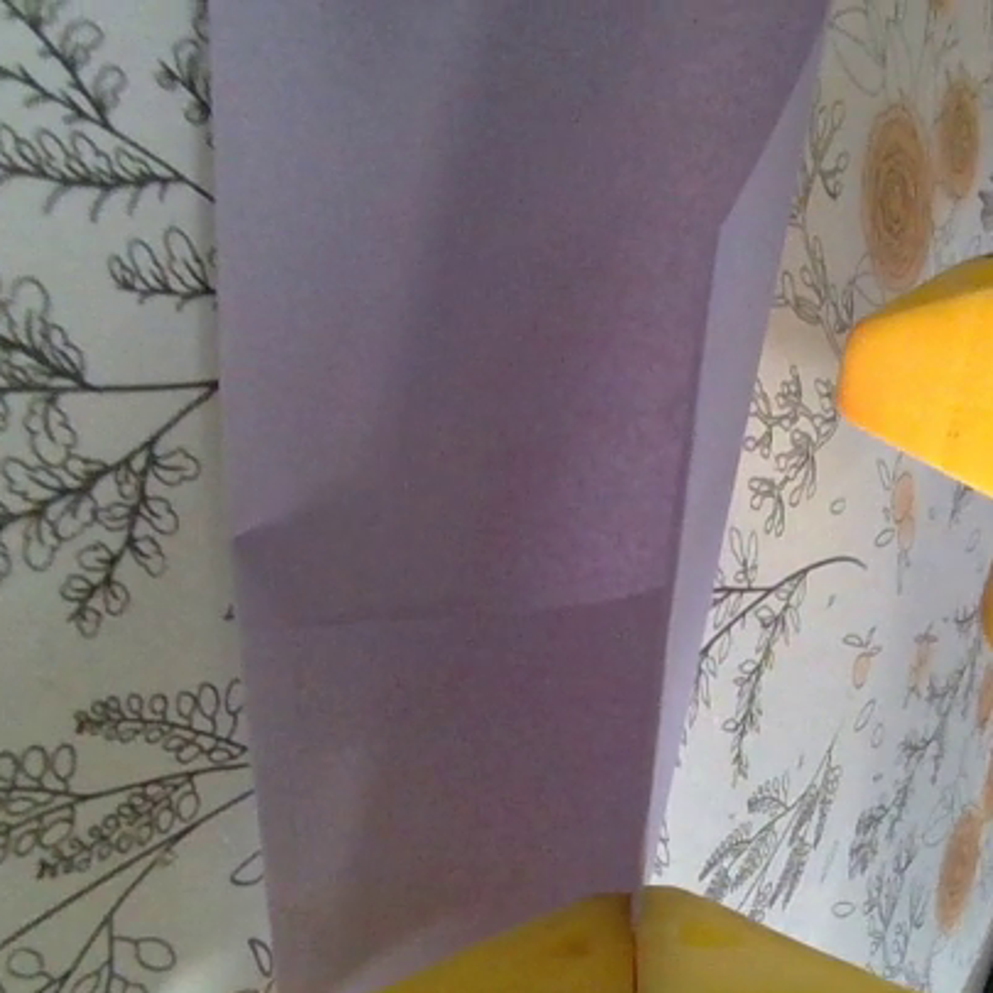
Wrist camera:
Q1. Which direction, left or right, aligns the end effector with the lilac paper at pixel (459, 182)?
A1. left

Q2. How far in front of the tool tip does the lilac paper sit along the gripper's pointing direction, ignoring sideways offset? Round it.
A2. around 3 centimeters

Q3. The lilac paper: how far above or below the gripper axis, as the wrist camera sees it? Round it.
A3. up: 7 centimeters

